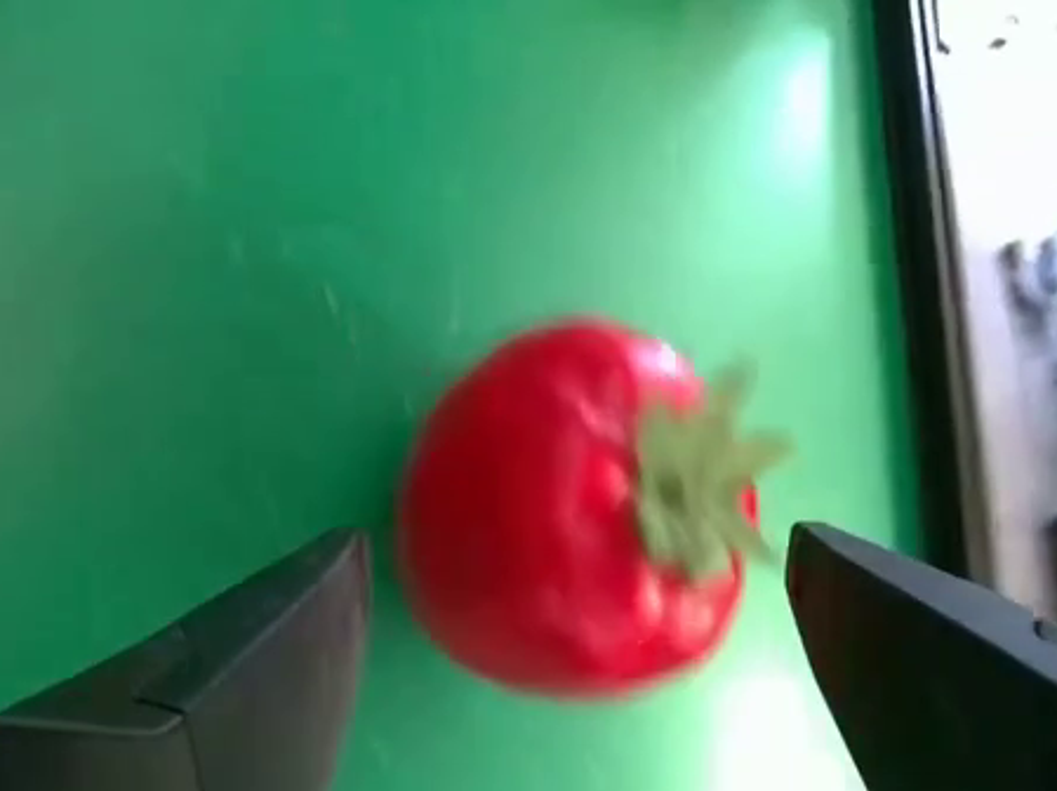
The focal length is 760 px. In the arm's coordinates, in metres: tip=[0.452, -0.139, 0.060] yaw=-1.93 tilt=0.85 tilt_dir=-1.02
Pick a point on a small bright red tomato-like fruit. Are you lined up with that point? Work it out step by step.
Small bright red tomato-like fruit: at (566, 504)
Going straight down, the gripper lands at: (554, 556)
Offset right in the picture ≈ 0.001 m
Offset up in the picture ≈ 0.008 m
Picture right, in the arm's axes = (cos(yaw), sin(yaw)) = (cos(-1.93), sin(-1.93)) = (-0.352, -0.936)
Picture up, in the arm's axes = (-sin(yaw), cos(yaw)) = (0.936, -0.352)
Move = offset right · picture right + offset up · picture up = 0.001 · (-0.352, -0.936) + 0.008 · (0.936, -0.352) = (0.007, -0.004) m
Target = tip + move = (0.452, -0.139) + (0.007, -0.004) = (0.459, -0.143) m
Distance to move = √(0.007² + (-0.004)²) = 0.008 m
Lined up (within 0.02 m)? 0.008 < 0.02, so yes
